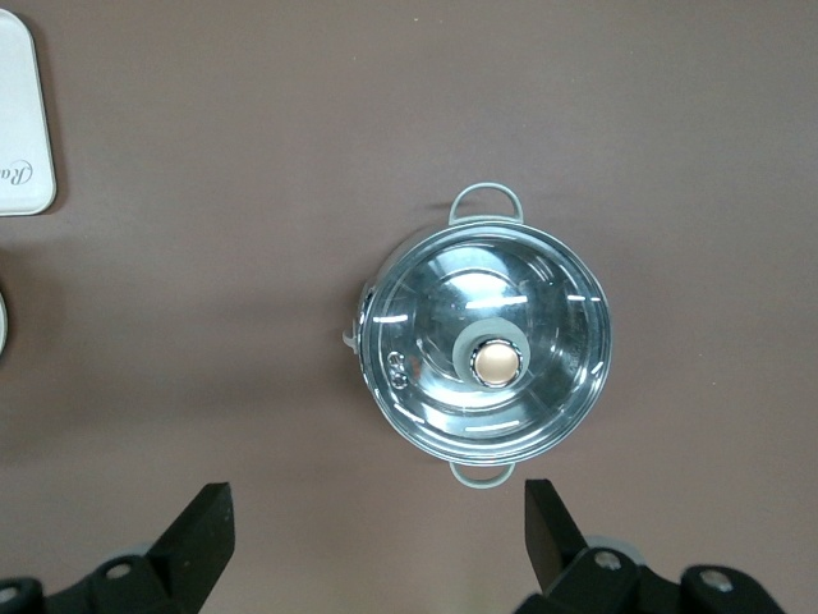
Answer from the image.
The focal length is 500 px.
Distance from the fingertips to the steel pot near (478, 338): 11.0 inches.
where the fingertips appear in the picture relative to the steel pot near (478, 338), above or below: Below.
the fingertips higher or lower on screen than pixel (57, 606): Higher.
